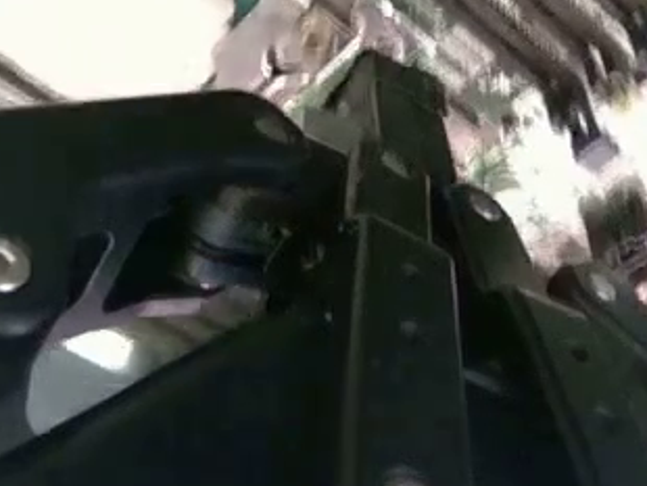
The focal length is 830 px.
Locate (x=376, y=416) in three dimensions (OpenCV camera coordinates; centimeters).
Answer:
(0.5, 1.5, 7.4)

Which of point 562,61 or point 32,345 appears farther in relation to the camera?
point 562,61

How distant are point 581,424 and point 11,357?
54 mm

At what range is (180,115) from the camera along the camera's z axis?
10.6cm

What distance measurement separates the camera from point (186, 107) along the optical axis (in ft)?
0.355

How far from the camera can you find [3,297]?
72 mm

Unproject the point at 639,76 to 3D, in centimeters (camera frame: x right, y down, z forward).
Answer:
(6.0, -3.1, 15.3)

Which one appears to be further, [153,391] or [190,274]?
[190,274]

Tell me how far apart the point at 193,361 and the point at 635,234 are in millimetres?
140

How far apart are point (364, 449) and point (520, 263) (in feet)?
0.186

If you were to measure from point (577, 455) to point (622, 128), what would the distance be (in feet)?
0.296

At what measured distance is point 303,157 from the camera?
114mm

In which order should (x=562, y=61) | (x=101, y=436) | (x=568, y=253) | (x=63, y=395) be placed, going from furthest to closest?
(x=63, y=395) > (x=568, y=253) > (x=562, y=61) > (x=101, y=436)

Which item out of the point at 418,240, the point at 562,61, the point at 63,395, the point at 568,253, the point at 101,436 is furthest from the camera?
the point at 63,395

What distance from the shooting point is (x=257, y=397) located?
0.261 feet

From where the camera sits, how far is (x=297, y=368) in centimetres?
8.5

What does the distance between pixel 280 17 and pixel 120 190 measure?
0.250ft

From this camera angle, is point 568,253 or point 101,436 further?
point 568,253

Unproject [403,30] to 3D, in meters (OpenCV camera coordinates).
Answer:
(0.016, -0.043, 0.162)

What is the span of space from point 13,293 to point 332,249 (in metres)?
0.043

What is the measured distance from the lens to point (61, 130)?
3.64 inches

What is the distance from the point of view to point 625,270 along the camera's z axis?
0.194 meters

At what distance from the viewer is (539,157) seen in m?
0.183
